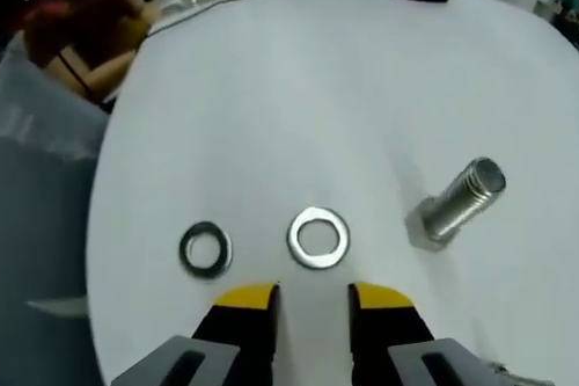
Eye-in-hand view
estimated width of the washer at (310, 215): 3.5cm
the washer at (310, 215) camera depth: 14.0cm
